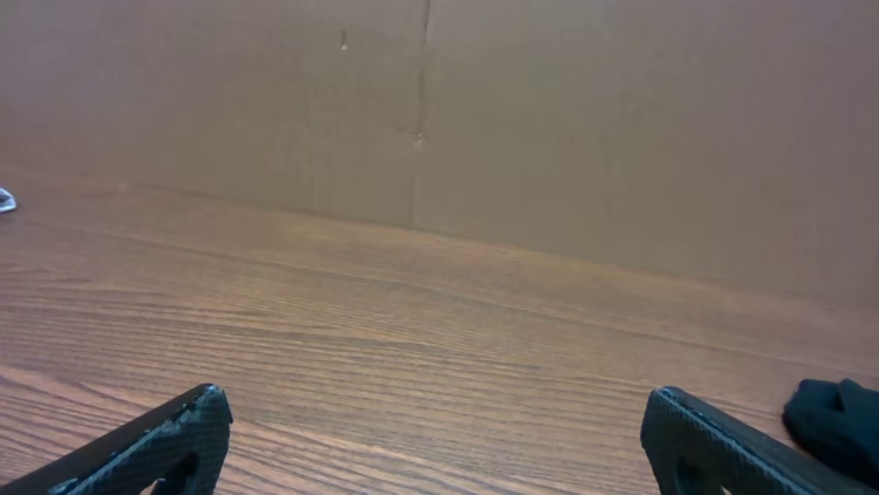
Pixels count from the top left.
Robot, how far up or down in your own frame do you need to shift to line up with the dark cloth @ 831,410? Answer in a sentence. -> In the wrist view, the vertical jog that puts the tool tip in line with the dark cloth @ 831,410 is 20.6 centimetres down.
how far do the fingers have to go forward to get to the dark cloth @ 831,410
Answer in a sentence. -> The axial distance from the jaws to the dark cloth @ 831,410 is 20.9 centimetres.
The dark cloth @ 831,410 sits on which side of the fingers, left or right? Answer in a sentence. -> In this image, the dark cloth @ 831,410 sits on the gripper's right.
